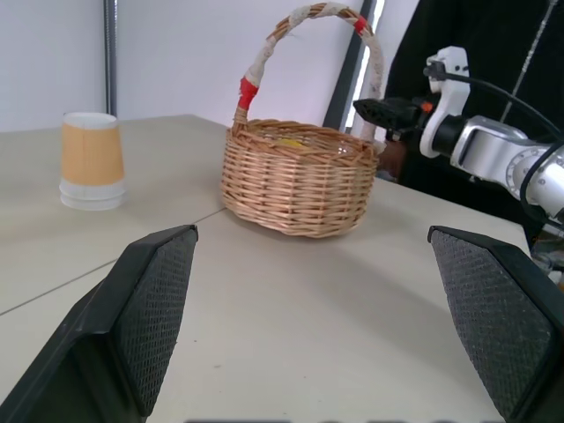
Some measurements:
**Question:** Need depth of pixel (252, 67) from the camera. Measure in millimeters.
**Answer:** About 409 millimeters

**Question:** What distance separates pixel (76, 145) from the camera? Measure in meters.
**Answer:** About 0.383 meters

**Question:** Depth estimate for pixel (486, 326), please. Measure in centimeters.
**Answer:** About 7.6 centimeters

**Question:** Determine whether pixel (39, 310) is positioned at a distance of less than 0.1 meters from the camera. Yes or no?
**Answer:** No

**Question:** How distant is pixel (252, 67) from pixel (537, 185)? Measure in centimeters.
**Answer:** About 32.4 centimeters

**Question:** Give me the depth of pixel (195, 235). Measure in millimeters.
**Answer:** About 101 millimeters

